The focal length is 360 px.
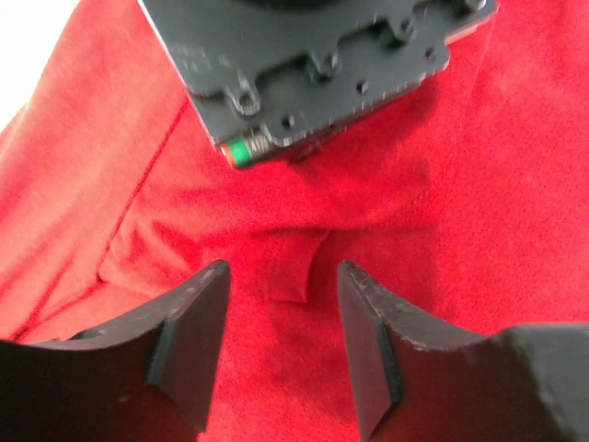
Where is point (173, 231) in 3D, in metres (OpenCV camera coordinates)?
(-0.059, 0.003, 0.172)

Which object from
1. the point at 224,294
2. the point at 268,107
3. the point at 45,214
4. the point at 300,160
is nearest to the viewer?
the point at 268,107

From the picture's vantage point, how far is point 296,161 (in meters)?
0.17

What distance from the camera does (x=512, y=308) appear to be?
15.2cm

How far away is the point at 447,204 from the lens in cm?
16.1

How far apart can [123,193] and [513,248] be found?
189mm

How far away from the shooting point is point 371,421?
95 millimetres

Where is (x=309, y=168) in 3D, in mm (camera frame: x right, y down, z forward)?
(6, -26, 166)

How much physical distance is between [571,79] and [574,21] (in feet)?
0.08

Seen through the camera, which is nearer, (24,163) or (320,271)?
(320,271)

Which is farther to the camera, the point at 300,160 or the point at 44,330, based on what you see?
the point at 44,330

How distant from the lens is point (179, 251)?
0.576 ft

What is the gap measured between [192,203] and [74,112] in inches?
3.62

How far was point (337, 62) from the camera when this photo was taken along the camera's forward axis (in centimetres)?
8.1

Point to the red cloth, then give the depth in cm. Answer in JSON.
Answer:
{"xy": [479, 184], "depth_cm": 15.9}

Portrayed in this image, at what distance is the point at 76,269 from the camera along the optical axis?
18.5 cm

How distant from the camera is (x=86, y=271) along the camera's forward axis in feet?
0.60

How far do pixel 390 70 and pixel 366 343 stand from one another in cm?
7.1
